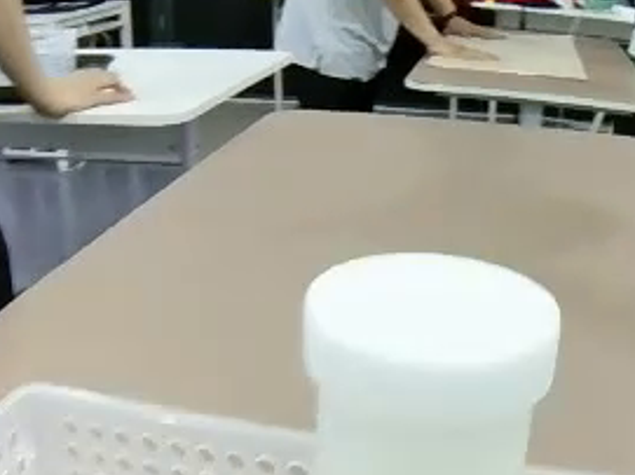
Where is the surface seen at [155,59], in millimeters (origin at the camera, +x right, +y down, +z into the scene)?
(-312, -347, 1604)

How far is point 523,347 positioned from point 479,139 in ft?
2.911

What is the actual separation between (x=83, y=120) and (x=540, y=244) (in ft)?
2.392

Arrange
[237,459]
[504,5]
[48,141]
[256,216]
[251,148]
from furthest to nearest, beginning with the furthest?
[504,5]
[48,141]
[251,148]
[256,216]
[237,459]

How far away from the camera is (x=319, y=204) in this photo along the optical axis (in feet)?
2.518

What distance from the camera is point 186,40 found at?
5.429m

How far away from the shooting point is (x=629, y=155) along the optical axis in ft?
3.128

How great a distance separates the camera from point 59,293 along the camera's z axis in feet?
1.927

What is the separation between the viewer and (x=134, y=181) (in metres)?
4.071

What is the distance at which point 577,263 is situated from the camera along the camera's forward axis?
65.2 centimetres

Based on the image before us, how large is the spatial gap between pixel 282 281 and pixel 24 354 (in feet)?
0.637

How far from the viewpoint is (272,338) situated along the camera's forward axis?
526 mm

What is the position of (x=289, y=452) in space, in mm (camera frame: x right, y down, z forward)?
(-10, 76, 295)

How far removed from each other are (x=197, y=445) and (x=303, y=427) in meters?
0.139

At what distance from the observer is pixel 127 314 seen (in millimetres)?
557

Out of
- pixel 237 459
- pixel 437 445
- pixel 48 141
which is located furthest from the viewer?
pixel 48 141

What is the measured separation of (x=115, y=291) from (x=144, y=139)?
28.28 inches

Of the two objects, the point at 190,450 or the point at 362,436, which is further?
the point at 190,450

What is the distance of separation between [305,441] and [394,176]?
59.1 cm

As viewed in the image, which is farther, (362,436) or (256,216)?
(256,216)

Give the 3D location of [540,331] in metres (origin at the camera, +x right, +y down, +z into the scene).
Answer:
(0.042, 0.017, 0.156)

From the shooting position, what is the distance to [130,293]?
589 millimetres
